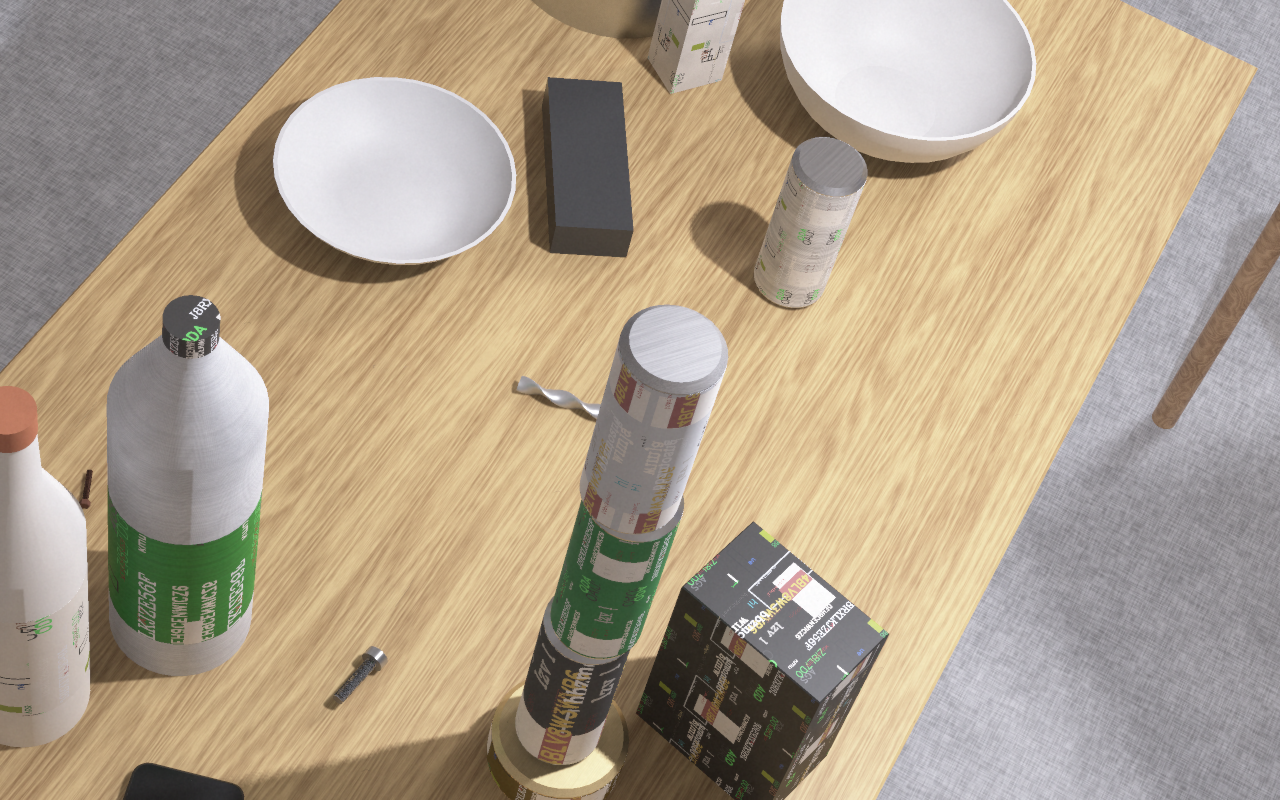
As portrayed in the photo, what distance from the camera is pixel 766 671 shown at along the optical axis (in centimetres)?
139.5

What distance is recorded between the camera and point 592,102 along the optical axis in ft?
5.856

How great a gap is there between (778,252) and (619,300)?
4.67 inches

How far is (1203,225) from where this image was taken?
9.495ft

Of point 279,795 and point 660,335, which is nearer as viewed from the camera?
point 660,335

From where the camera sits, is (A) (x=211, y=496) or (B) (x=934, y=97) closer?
(A) (x=211, y=496)

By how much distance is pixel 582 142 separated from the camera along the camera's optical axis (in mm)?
1761

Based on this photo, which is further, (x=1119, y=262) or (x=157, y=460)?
(x=1119, y=262)

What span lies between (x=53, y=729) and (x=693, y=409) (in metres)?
0.510

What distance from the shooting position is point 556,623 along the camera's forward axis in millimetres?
1349

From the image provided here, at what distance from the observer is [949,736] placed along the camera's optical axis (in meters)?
2.428

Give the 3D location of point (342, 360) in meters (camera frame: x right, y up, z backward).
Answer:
(-0.203, 0.027, -1.651)

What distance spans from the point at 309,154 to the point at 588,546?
1.849 feet

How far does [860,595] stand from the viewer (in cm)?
161.4

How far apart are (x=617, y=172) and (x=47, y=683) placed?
1.913 feet

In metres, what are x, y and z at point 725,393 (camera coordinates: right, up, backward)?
(0.060, 0.005, -1.691)

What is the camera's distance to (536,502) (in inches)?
63.45
